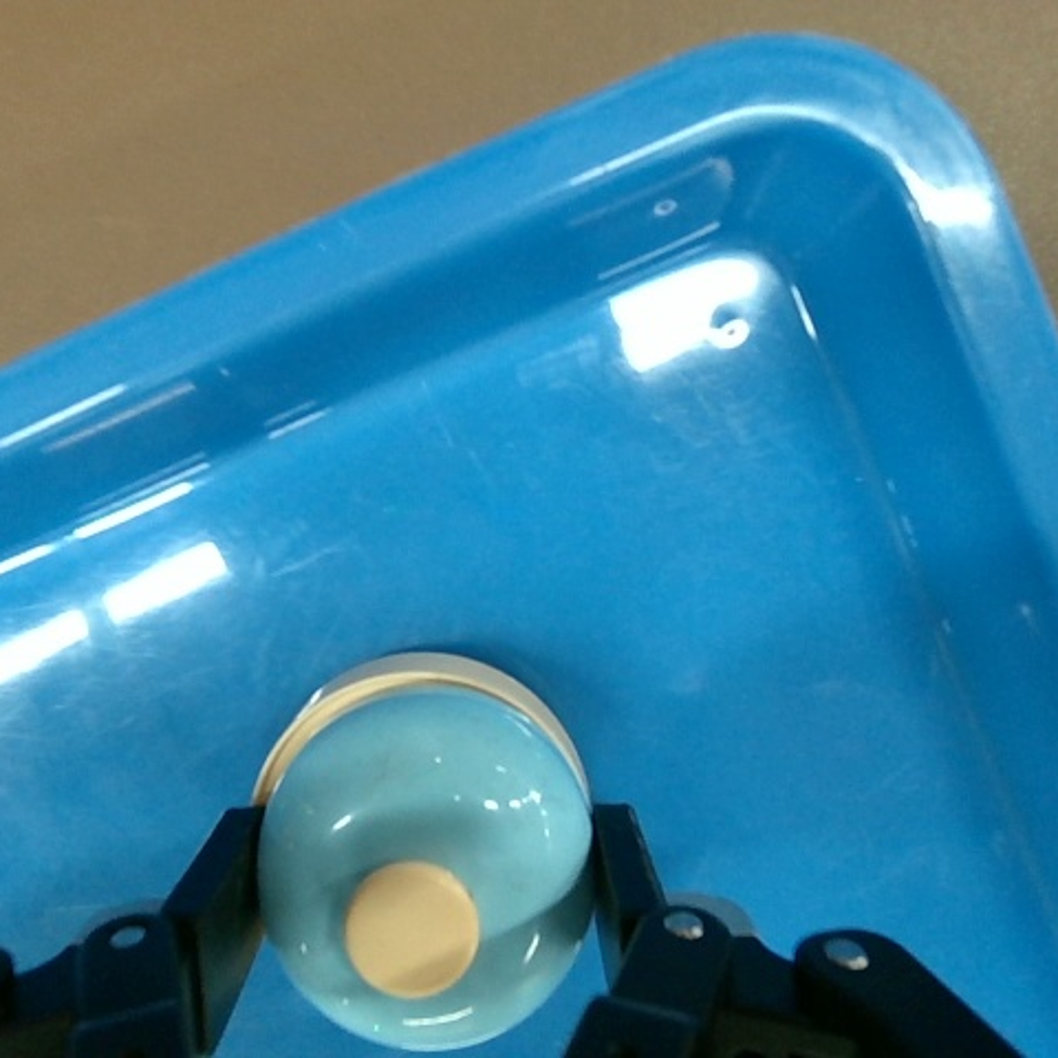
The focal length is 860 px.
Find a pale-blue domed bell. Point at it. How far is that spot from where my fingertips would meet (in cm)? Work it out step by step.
Where the fingertips would meet: at (426, 843), depth: about 16.4 cm
Pale-blue domed bell: at (415, 871), depth: about 12.5 cm
Ahead = object depth - fingertip depth = 12.5 - 16.4 = -3.9 cm
Right of the fingertips: about 0.1 cm
Down from the fingertips: about -1.0 cm
Total distance = sqrt(ahead^2 + right^2 + down^2) = sqrt((-3.9)^2 + 0.1^2 + (-1.0)^2) = 4.0 cm
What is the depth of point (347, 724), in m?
0.141
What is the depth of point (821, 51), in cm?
12.9
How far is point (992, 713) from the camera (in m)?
0.158
